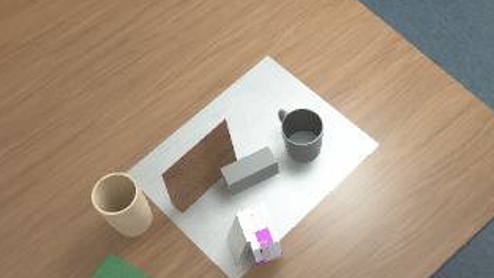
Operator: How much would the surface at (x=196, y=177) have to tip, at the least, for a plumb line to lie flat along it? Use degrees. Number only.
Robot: 0
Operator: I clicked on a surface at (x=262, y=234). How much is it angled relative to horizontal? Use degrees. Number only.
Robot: 0
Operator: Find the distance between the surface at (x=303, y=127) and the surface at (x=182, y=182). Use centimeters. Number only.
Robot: 26
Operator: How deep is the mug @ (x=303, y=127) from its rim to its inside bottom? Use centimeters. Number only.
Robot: 7
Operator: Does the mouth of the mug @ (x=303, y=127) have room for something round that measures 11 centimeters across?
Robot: no
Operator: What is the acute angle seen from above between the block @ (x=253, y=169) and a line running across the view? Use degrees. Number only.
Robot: 26
